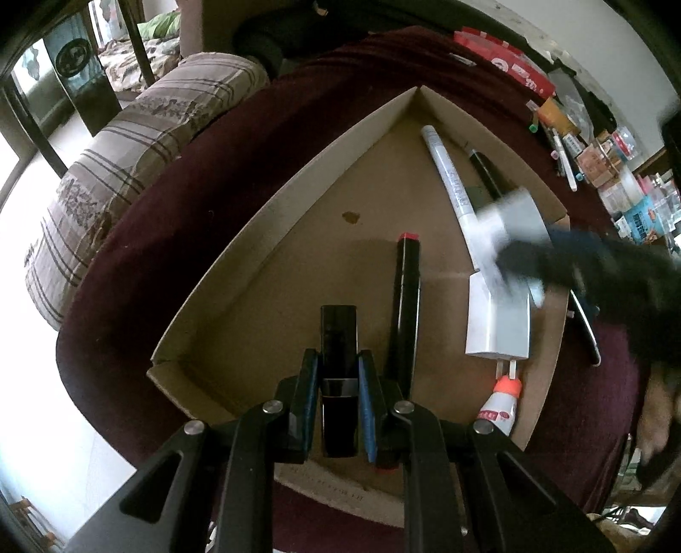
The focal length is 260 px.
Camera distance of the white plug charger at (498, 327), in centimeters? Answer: 13.9 centimeters
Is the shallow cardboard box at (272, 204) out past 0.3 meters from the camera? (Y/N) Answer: N
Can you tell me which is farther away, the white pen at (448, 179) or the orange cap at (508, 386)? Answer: The white pen
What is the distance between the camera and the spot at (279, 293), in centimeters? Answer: 14.8 centimeters
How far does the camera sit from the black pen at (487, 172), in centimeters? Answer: 20.1 centimeters
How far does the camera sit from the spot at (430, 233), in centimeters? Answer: 17.9 centimeters
